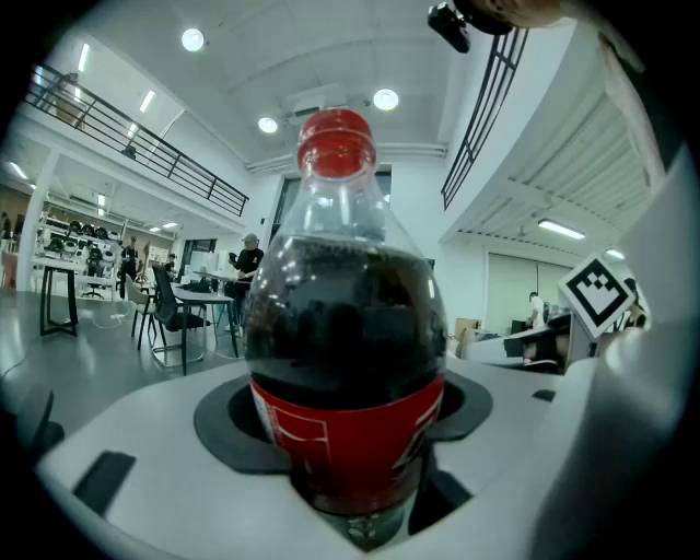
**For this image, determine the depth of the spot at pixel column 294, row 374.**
I'd estimate 0.07 metres.

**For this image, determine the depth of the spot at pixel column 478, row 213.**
I'd estimate 2.26 metres.

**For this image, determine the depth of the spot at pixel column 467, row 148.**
I'd estimate 2.02 metres.

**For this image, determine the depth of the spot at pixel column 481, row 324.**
I'd estimate 3.24 metres.

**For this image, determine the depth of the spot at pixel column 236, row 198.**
I'd estimate 4.47 metres.

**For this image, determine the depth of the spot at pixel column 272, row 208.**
I'd estimate 4.72 metres.

